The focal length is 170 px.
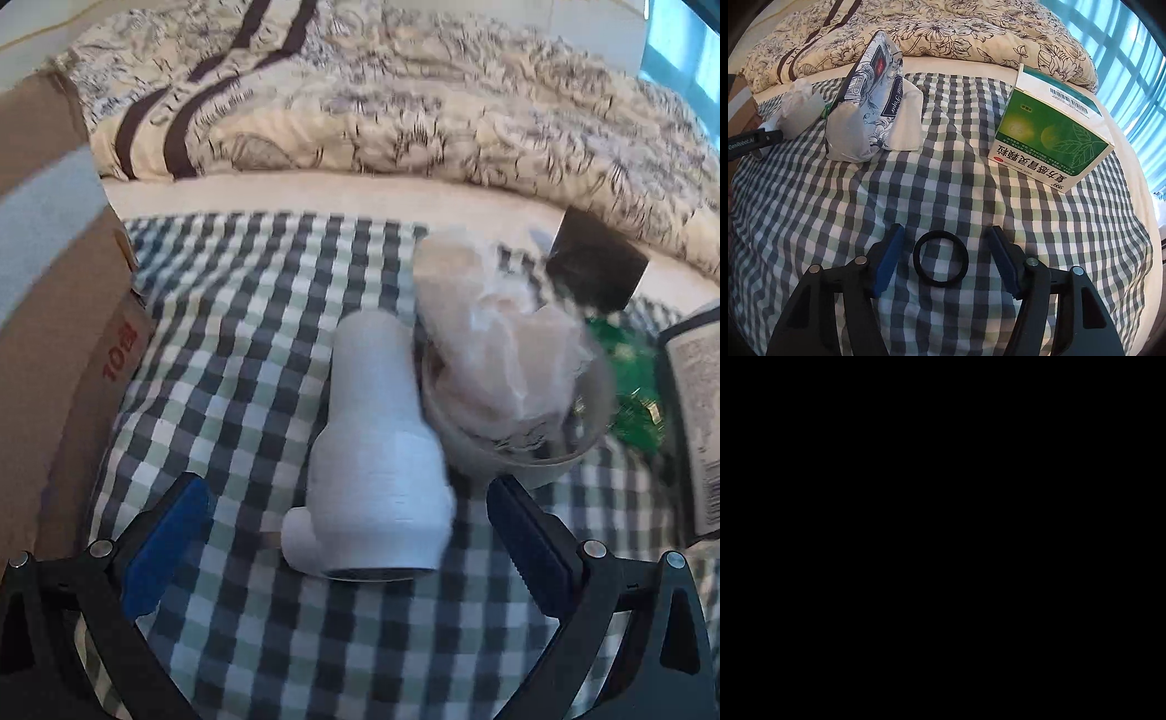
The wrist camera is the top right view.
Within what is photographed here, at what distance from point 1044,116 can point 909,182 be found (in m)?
0.11

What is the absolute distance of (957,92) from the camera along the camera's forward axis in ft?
0.66

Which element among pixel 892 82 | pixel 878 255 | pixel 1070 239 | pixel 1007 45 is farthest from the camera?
pixel 1007 45

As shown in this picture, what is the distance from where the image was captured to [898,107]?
5.34 inches

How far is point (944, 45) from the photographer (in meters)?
0.26

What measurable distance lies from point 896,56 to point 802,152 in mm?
151

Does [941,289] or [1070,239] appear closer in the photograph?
[941,289]

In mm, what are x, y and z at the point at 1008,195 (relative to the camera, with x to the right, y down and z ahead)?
(51, 9, 133)

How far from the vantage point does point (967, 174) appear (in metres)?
0.14

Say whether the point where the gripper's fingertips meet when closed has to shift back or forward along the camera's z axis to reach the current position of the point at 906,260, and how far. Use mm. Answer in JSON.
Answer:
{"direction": "back", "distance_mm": 29}

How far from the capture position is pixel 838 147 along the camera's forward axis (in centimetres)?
10.0

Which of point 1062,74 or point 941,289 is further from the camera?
point 1062,74

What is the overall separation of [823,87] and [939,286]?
35.4 centimetres

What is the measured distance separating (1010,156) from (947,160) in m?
0.06

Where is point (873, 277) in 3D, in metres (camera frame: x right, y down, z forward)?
(-0.033, 0.042, 0.062)

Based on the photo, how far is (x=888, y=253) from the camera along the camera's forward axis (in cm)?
7.9

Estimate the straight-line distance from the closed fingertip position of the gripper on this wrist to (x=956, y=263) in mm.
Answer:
32

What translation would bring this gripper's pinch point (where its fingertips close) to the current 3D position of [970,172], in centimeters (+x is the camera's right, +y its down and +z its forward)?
(1.8, -4.5, 0.6)

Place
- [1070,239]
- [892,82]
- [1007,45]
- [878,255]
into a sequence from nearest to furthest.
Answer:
[878,255]
[1070,239]
[892,82]
[1007,45]

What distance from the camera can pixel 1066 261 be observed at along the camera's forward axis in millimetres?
99

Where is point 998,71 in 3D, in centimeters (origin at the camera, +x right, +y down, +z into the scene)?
(10.3, -22.6, 27.3)

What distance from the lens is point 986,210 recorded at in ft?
0.40

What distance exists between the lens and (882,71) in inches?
4.59

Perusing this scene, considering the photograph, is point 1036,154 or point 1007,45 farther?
point 1007,45

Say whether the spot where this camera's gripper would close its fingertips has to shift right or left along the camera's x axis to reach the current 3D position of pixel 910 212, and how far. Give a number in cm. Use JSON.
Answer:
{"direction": "left", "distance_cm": 2.8}

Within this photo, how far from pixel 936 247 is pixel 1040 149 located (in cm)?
10.6

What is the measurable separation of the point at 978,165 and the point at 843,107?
0.354ft
